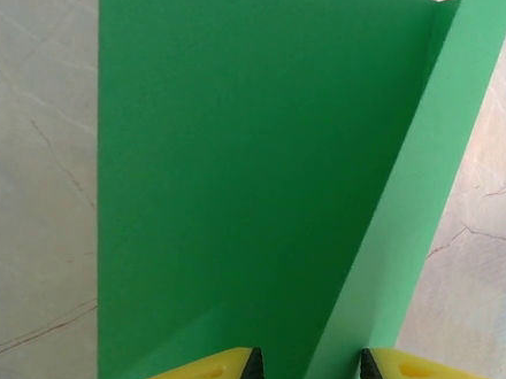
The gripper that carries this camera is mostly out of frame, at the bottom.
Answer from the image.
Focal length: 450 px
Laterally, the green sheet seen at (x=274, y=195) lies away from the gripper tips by 9 mm to the left.
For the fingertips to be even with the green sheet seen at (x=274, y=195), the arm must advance 33 mm.
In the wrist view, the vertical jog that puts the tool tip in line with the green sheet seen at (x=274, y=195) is 24 mm up.
